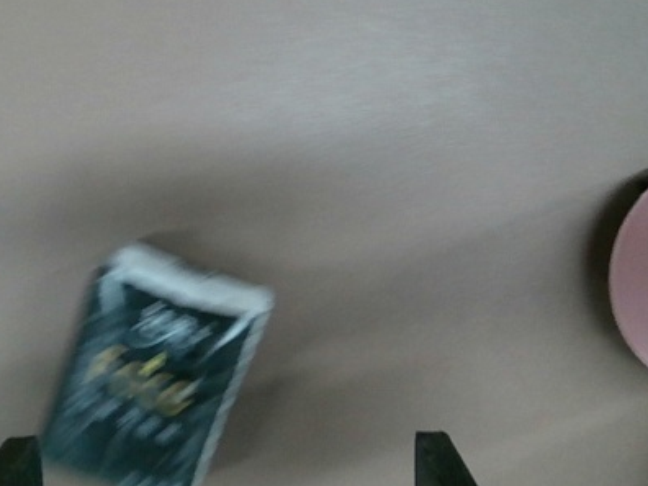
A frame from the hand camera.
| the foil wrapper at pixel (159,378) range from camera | 7.9 in |
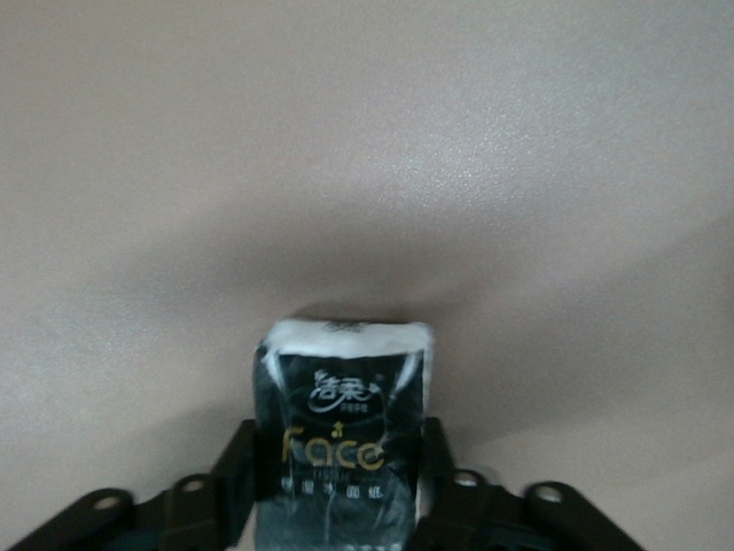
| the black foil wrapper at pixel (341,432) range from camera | 5.3 in |
